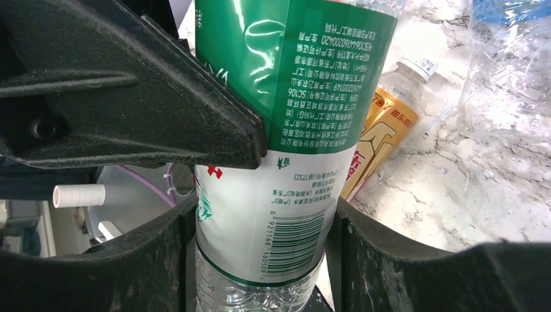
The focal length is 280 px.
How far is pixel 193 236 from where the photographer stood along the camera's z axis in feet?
0.363

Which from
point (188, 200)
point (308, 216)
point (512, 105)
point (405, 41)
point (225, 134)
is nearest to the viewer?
point (225, 134)

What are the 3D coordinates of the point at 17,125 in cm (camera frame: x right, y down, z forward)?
(-7.8, -1.0, 8.4)

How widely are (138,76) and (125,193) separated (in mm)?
715

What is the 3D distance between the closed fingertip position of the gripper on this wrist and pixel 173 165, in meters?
0.453

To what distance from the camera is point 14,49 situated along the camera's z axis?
0.257ft

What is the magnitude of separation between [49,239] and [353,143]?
2468 millimetres

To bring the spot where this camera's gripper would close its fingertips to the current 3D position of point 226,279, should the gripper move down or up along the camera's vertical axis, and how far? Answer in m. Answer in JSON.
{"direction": "down", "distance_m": 0.026}

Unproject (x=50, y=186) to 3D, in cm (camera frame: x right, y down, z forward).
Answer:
(-61.7, 7.9, 75.5)

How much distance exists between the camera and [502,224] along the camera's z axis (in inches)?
9.04

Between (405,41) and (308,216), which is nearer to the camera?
(308,216)

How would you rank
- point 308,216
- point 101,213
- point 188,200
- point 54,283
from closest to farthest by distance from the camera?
point 54,283, point 308,216, point 188,200, point 101,213

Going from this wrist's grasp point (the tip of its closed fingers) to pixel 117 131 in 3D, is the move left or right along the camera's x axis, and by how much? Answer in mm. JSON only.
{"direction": "left", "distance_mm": 41}

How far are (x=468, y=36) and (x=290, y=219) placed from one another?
0.890ft

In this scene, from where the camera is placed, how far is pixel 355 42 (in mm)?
69

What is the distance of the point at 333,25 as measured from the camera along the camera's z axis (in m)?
0.065

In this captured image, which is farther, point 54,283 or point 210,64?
point 210,64

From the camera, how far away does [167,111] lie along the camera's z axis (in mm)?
72

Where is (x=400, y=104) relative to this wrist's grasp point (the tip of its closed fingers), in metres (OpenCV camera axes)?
(0.110, -0.063, 0.087)

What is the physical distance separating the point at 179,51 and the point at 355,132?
5.5 centimetres

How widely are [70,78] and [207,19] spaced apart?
0.134ft

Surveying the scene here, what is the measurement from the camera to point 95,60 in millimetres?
70

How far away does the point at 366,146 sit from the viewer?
0.819 ft

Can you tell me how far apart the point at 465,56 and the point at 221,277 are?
0.281 m

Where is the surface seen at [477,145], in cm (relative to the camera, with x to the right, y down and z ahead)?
(17.5, -1.1, 24.5)

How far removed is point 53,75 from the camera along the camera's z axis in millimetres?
78

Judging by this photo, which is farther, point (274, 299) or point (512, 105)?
point (512, 105)
